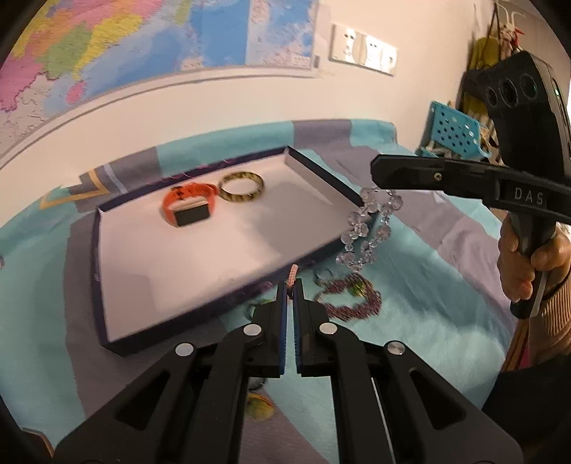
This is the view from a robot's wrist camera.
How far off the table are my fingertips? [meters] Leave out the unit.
0.055
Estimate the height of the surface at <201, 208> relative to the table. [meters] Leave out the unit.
0.017
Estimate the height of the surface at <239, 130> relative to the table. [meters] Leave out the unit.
0.035
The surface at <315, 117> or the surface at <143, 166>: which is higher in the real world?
surface at <315, 117>
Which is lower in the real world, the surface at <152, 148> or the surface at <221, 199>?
surface at <221, 199>
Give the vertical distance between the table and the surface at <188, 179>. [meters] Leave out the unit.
0.016
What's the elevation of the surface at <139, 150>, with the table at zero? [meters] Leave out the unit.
0.040
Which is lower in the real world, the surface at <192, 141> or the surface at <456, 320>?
surface at <456, 320>
